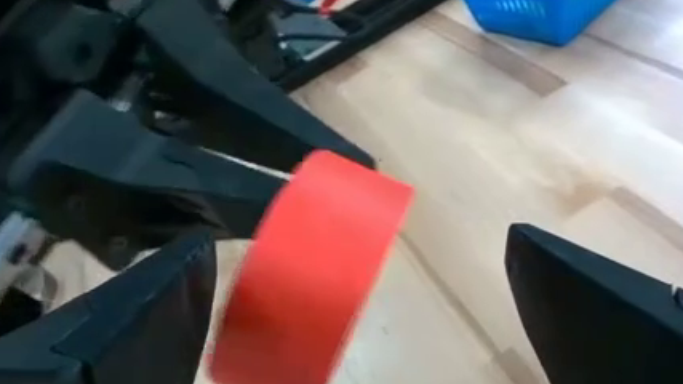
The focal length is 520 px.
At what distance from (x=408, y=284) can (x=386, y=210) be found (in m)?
0.224

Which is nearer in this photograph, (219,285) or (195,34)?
(195,34)

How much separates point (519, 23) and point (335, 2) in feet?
0.779

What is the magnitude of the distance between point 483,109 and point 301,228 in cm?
32.7

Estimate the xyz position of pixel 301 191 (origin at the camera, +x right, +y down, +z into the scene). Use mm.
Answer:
(-8, 0, 101)

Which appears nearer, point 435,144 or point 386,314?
point 386,314

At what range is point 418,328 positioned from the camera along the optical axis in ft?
0.955

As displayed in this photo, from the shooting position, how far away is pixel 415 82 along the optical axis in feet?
1.482

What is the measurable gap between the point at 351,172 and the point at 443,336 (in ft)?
0.656

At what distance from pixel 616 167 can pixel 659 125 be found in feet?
0.136

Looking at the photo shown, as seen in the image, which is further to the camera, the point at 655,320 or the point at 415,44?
the point at 415,44

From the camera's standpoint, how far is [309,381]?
0.094 meters

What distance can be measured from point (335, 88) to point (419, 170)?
158mm

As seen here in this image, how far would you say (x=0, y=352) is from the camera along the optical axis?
5.8 cm

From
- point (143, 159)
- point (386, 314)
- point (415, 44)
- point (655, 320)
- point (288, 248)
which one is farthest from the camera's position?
point (415, 44)

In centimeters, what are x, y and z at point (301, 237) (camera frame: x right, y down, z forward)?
(-0.7, 0.8, 9.4)

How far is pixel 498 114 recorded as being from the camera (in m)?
0.384

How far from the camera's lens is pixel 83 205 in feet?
0.458

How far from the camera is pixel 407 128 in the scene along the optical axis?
413 mm

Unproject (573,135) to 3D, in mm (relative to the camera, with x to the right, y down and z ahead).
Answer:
(151, -37, 341)

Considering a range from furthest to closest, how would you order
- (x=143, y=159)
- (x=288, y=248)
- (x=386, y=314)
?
(x=386, y=314) → (x=143, y=159) → (x=288, y=248)

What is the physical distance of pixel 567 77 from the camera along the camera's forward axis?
0.381 meters

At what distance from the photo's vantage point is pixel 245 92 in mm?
136
